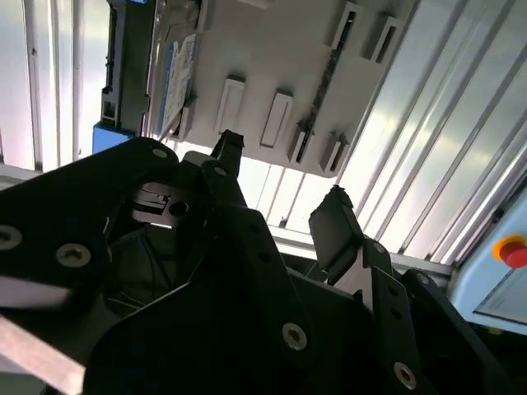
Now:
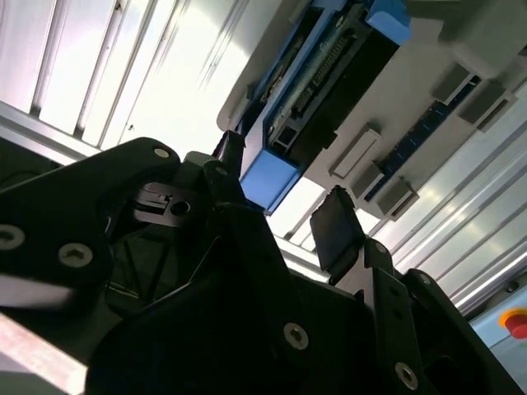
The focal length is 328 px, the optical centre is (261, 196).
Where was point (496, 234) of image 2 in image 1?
[460, 165]
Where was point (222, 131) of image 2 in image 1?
[154, 134]
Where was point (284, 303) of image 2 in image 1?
on the gripper
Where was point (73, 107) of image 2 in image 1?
[27, 147]
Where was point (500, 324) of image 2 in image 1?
[495, 257]
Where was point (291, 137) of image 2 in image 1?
[114, 112]
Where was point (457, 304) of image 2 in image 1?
[451, 248]
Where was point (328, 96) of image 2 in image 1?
[124, 68]
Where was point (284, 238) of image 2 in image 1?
hidden
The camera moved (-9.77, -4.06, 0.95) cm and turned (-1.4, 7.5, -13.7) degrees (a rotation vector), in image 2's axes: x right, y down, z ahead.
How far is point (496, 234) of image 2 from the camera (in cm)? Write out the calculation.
Match in image 1: (460, 165)
Lens distortion: small
Without the rotation = (460, 165) rotated by (1.4, -7.5, 13.7) degrees = (408, 199)
Shift in x = 408 - 496 = -88 px
Pixels from centre = 408 - 261 = 147 px
Depth = (focal length · move right - pixels from centre · move ahead) / shift = (328 · (-9.77) - 147 · 0.95) / (-88) = (-3204.56 - 139.65) / (-88) = -3344.21 / (-88) = 38.0 cm
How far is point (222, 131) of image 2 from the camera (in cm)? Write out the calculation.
Match in image 1: (154, 134)
Lens distortion: small
Without the rotation = (154, 134) rotated by (1.4, -7.5, 13.7) degrees = (124, 92)
Shift in x = 124 - 222 = -98 px
Pixels from centre = 124 - 261 = -137 px
Depth = (focal length · move right - pixels from centre · move ahead) / shift = (328 · (-9.77) - (-137) · 0.95) / (-98) = (-3204.56 - (-130.15)) / (-98) = -3074.41 / (-98) = 31.4 cm
